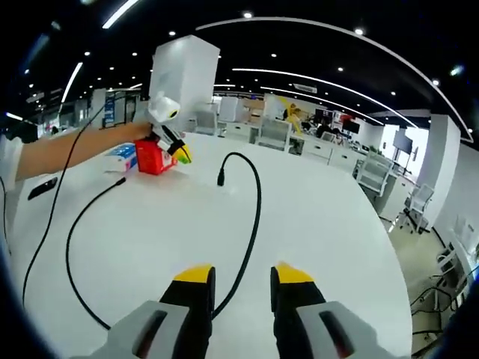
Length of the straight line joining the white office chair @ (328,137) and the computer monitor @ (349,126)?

Looks like 66.4 inches.

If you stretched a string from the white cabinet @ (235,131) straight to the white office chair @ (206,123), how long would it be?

About 24.2 inches.

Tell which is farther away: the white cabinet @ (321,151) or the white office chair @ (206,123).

I'd go with the white office chair.

